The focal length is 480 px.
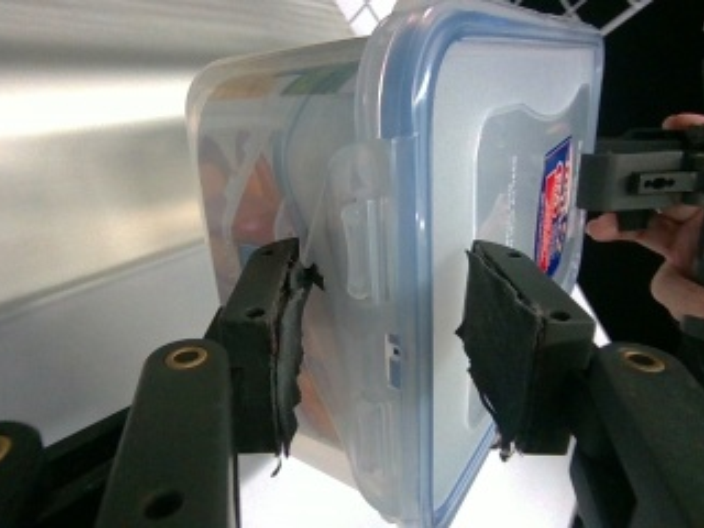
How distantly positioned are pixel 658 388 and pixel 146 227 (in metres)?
0.168

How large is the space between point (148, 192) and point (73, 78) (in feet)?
0.175

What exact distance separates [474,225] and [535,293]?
0.145 feet

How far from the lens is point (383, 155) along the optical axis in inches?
3.31

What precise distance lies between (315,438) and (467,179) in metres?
0.089

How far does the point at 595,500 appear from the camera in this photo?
6.7 cm

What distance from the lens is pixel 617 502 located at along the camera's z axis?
64 millimetres

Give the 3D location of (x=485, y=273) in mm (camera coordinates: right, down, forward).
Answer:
(26, 2, 95)

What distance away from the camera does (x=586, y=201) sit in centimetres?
20.9

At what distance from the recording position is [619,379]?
2.59 inches

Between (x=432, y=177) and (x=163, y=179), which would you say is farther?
(x=163, y=179)

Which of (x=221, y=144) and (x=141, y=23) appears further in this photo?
(x=141, y=23)

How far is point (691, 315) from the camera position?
0.260 m

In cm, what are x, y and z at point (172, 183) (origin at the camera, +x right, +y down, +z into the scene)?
(-7.4, -3.3, 19.5)

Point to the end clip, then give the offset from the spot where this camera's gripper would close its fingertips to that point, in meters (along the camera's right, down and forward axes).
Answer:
[364, 236], offset (-0.005, -0.013, -0.023)

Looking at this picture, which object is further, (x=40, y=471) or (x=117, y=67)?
(x=117, y=67)

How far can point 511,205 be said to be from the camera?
0.163 metres

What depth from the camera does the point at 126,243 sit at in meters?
0.170
